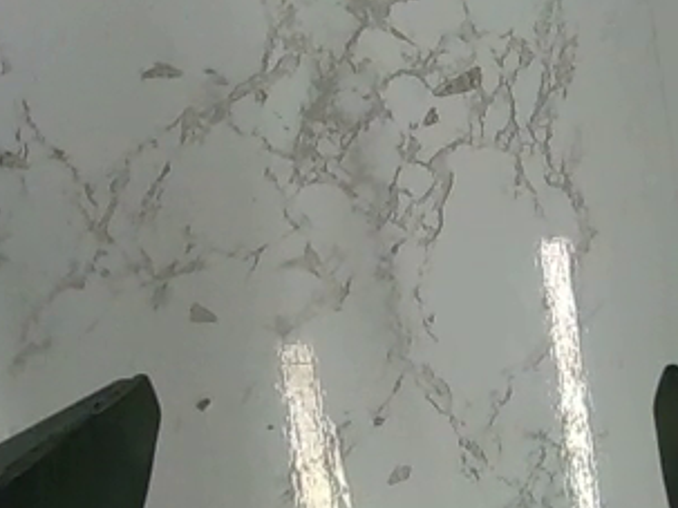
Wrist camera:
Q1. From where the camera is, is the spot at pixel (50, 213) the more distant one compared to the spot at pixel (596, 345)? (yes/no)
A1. No

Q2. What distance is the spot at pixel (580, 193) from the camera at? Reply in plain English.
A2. The camera depth at the spot at pixel (580, 193) is 39.7 centimeters.

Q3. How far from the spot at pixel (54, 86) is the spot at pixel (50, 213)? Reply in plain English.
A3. The estimated distance from the spot at pixel (54, 86) to the spot at pixel (50, 213) is 4.5 centimeters.

